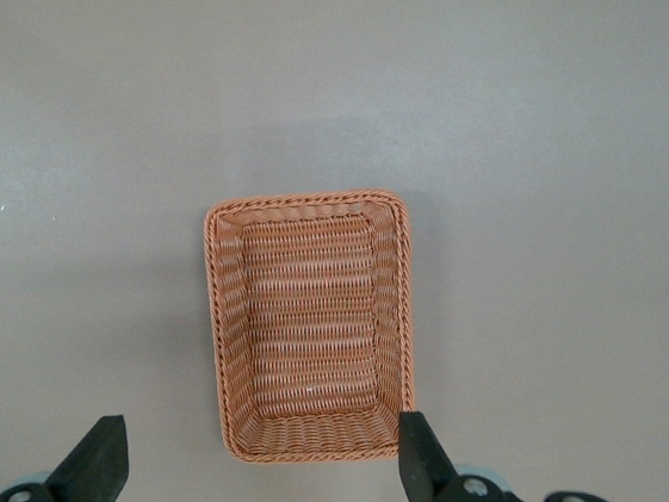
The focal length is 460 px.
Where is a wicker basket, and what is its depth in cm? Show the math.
Location: (308, 270)
Endpoints: (304, 195), (319, 459)
Apparent size = sqrt((319 - 304)^2 + (459 - 195)^2) = 264 px
Actual size ≈ 32.9 cm
Distance = focal length * actual size / apparent size = 460 * 32.9 / 264 = 57.3 cm
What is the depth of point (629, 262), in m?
0.581
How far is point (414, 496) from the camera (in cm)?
13.0
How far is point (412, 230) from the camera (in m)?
0.591
